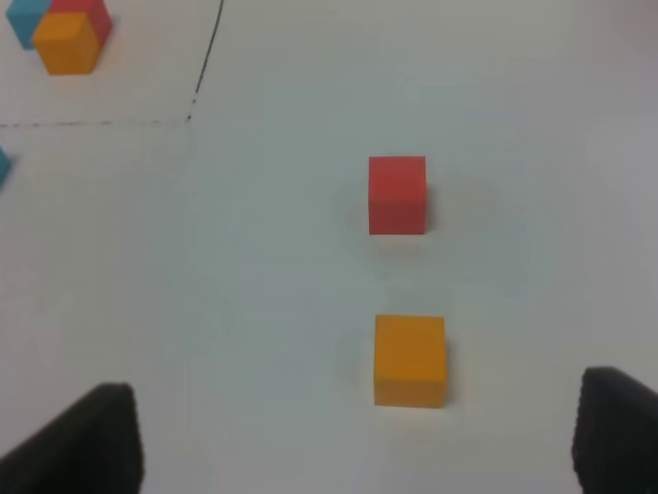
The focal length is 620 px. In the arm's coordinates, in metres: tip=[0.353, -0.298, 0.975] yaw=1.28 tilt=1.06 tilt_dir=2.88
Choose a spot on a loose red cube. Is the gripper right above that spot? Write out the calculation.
Loose red cube: at (397, 193)
Where the gripper would land: below the picture
Error right in the picture ≈ 0.034 m
Error up in the picture ≈ 0.239 m
Picture right, in the arm's axes = (cos(yaw), sin(yaw)) = (cos(1.28), sin(1.28)) = (0.287, 0.958)
Picture up, in the arm's axes = (-sin(yaw), cos(yaw)) = (-0.958, 0.287)
Move = error right × picture right + error up × picture up = 0.034 × (0.287, 0.958) + 0.239 × (-0.958, 0.287) = (-0.219, 0.101) m
Goal = tip + move = (0.353, -0.298) + (-0.219, 0.101) = (0.134, -0.197) m
Length of the move = √((-0.219)² + 0.101²) = 0.241 m
Lined up (within 0.02 m)? 0.241 ≥ 0.02, so no
